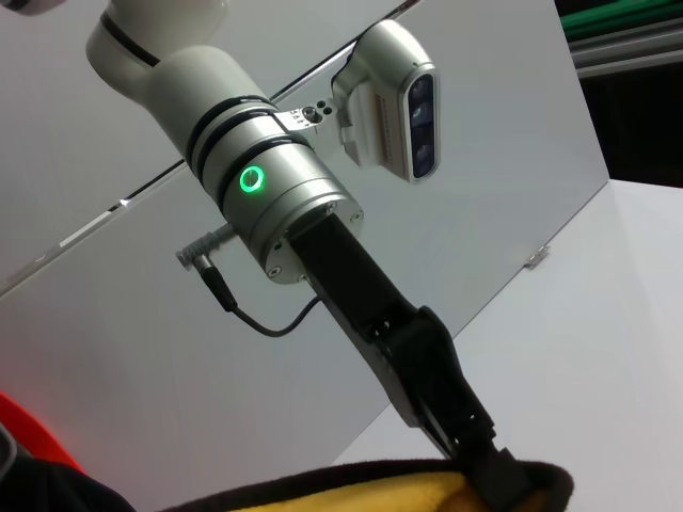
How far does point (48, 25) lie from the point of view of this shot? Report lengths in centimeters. ~58 cm
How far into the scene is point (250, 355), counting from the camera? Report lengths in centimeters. ~70 cm
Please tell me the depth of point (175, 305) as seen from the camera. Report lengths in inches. ~26 in
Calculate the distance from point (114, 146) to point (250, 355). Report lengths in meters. ~0.26 m
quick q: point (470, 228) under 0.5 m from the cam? no
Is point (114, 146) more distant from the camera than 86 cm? no
